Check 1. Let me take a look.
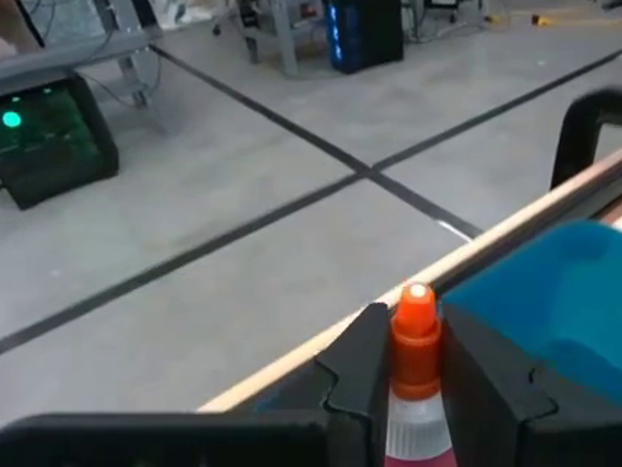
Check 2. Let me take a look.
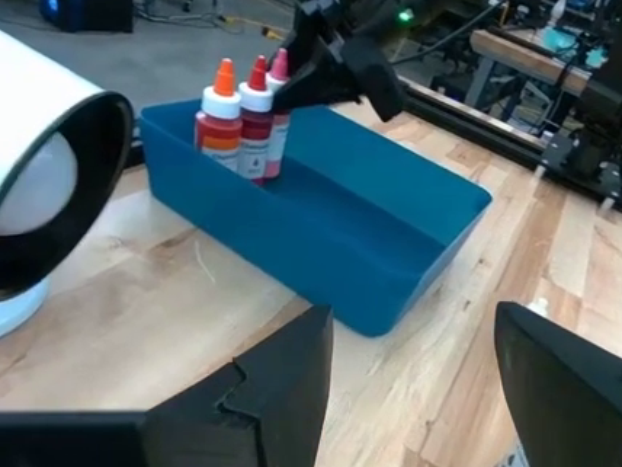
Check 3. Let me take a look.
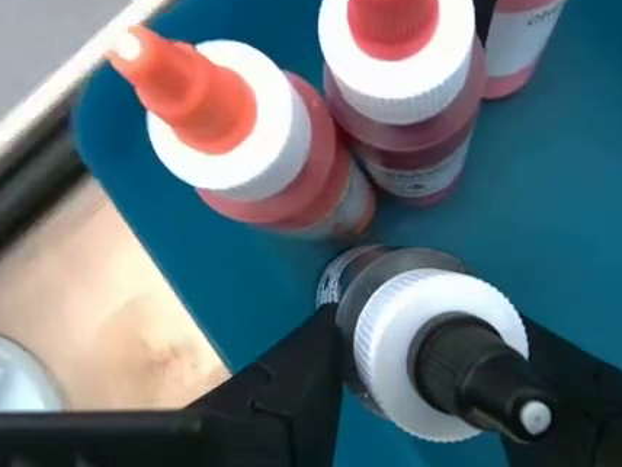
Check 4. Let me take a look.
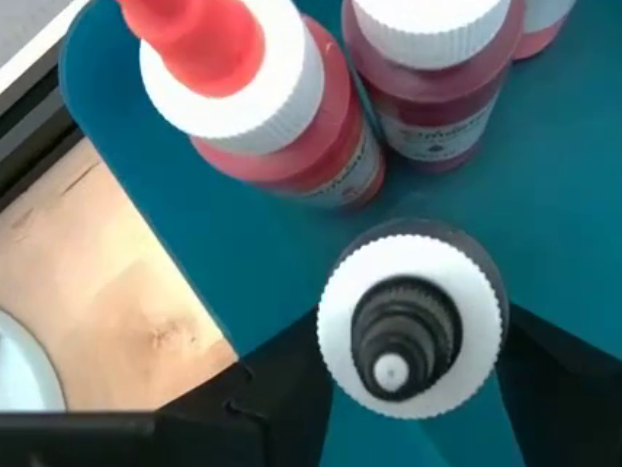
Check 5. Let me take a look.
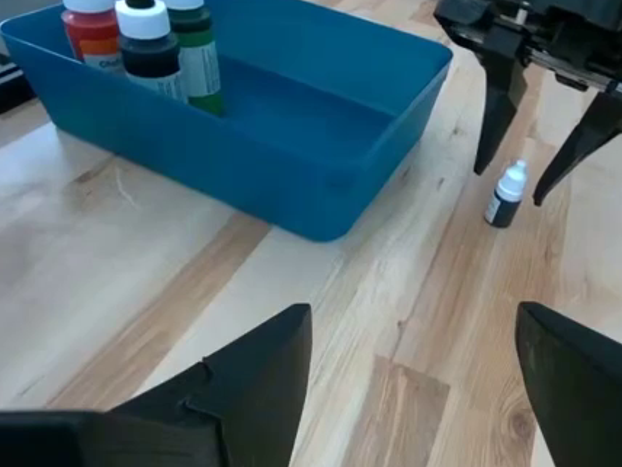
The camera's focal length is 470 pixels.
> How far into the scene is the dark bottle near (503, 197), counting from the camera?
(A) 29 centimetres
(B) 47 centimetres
(A)
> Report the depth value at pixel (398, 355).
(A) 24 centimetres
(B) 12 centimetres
(A)
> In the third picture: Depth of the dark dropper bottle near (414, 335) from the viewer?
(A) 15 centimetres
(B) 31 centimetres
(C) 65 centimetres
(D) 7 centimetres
(D)
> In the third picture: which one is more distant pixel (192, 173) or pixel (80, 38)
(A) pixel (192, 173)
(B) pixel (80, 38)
(B)
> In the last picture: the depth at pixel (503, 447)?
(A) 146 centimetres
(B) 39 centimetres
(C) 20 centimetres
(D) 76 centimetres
(C)
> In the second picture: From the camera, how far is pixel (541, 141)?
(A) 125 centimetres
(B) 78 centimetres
(B)
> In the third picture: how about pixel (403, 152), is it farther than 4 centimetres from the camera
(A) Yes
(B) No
(A)
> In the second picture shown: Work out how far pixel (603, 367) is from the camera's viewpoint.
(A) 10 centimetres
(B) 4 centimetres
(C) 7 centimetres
(C)
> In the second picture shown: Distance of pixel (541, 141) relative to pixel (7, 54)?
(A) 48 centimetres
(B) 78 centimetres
(B)
